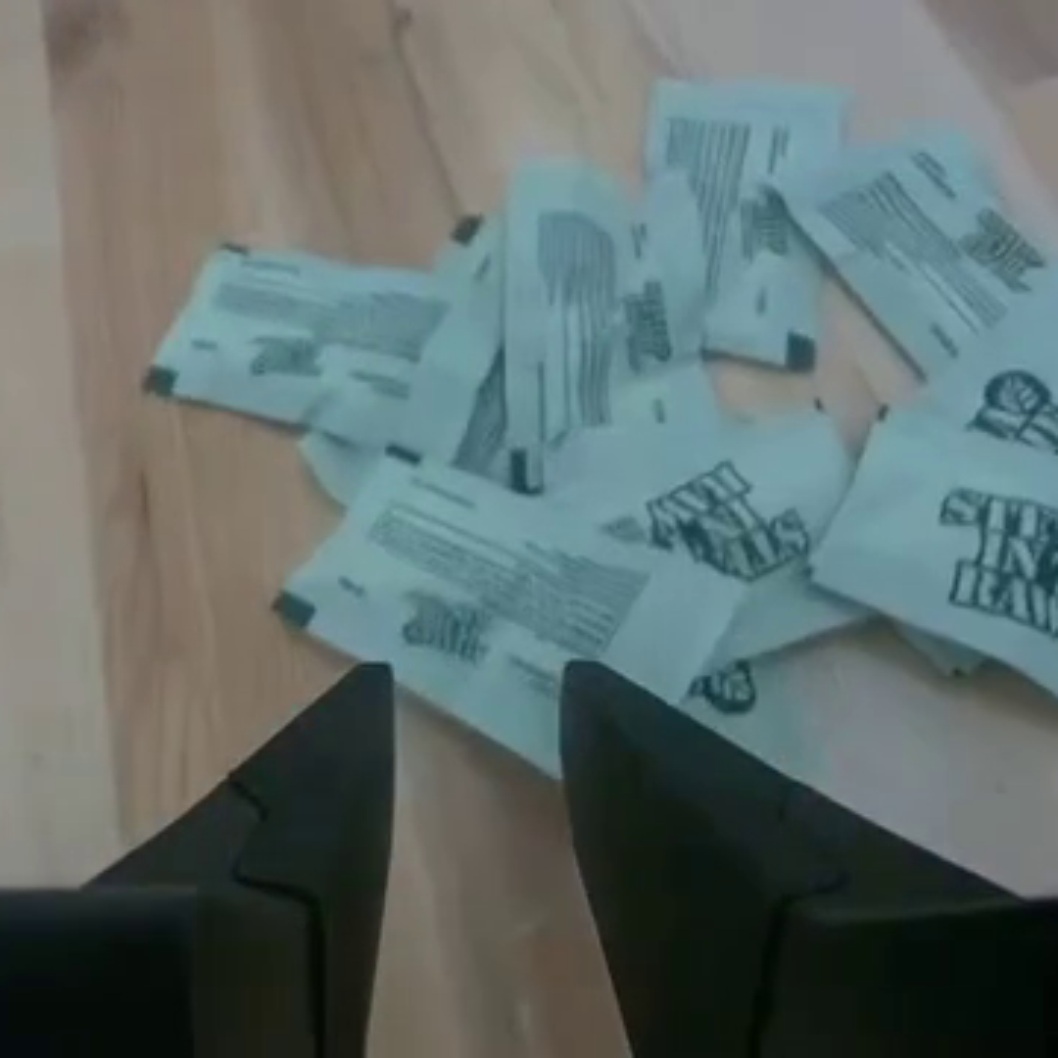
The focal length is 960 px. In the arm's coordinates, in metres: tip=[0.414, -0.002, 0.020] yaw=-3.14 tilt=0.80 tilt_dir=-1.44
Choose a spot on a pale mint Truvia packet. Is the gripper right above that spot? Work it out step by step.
Pale mint Truvia packet: pixel (983, 542)
Where the gripper would land: (498, 768)
Error right in the image ≈ 0.075 m
Error up in the image ≈ 0.032 m
Image right, in the arm's axes = (cos(yaw), sin(yaw)) = (cos(-3.14), sin(-3.14)) = (-1.000, -0.002)
Image up, in the arm's axes = (-sin(yaw), cos(yaw)) = (0.002, -1.000)
Move = error right × image right + error up × image up = 0.075 × (-1.000, -0.002) + 0.032 × (0.002, -1.000) = (-0.075, -0.032) m
Target = tip + move = (0.414, -0.002) + (-0.075, -0.032) = (0.339, -0.034) m
Distance to move = √((-0.075)² + (-0.032)²) = 0.082 m
Lined up (within 0.02 m)? 0.082 ≥ 0.02, so no
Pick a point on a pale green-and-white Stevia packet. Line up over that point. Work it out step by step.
Pale green-and-white Stevia packet: pixel (742, 133)
Where the gripper would land: (498, 768)
Error right in the image ≈ 0.053 m
Error up in the image ≈ 0.123 m
Image right, in the arm's axes = (cos(yaw), sin(yaw)) = (cos(-3.14), sin(-3.14)) = (-1.000, -0.002)
Image up, in the arm's axes = (-sin(yaw), cos(yaw)) = (0.002, -1.000)
Move = error right × image right + error up × image up = 0.053 × (-1.000, -0.002) + 0.123 × (0.002, -1.000) = (-0.053, -0.123) m
Target = tip + move = (0.414, -0.002) + (-0.053, -0.123) = (0.361, -0.125) m
Distance to move = √((-0.053)² + (-0.123)²) = 0.134 m
Lined up to begin with (within 0.02 m)? 0.134 ≥ 0.02, so no
